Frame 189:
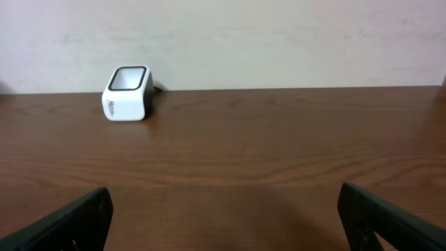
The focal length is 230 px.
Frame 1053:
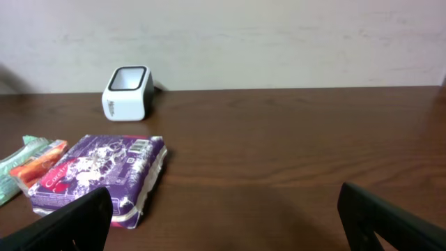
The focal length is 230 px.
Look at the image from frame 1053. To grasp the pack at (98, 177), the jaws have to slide left.
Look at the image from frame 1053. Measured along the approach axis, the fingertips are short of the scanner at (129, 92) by 36.9 centimetres.
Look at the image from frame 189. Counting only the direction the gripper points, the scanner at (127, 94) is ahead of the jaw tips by 36.6 centimetres.
